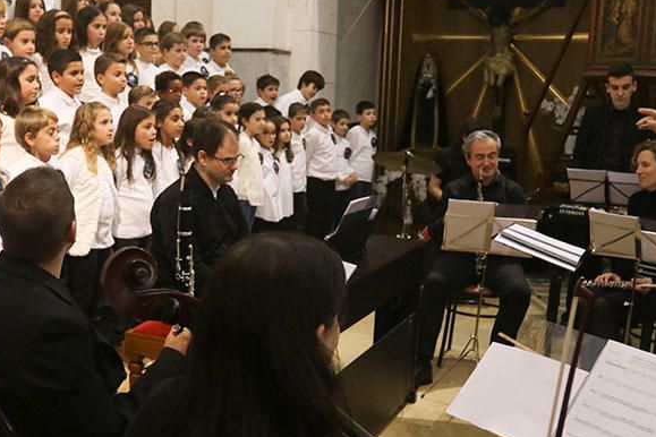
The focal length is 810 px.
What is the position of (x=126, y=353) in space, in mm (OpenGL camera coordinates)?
(-752, -505, -2992)

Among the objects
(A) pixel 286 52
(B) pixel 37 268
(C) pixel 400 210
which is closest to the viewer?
(B) pixel 37 268

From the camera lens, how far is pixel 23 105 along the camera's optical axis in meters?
4.59

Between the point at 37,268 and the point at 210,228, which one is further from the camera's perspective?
the point at 210,228

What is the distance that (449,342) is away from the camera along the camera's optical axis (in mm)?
5453

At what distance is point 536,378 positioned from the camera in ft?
7.70

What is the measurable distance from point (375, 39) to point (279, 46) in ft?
7.22

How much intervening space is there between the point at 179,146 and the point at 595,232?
2917 millimetres

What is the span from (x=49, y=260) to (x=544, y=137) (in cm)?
882

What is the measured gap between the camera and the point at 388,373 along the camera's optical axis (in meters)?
4.21

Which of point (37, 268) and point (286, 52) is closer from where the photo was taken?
point (37, 268)

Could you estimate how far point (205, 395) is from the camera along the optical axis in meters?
1.19

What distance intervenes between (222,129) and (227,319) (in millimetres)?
2430

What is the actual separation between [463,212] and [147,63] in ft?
12.8

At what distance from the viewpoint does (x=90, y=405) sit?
6.31ft

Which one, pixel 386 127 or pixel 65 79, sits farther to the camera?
pixel 386 127

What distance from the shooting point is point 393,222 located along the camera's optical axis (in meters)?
10.3

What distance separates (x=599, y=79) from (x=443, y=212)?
2.00m

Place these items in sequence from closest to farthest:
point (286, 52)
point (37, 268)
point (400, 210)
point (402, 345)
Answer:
1. point (37, 268)
2. point (402, 345)
3. point (286, 52)
4. point (400, 210)

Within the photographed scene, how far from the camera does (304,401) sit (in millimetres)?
1170

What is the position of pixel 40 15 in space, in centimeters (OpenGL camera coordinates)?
(-233, 165, -649)

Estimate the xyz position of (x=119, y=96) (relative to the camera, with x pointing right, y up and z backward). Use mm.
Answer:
(-1694, 989, -6525)

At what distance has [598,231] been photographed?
14.1 ft
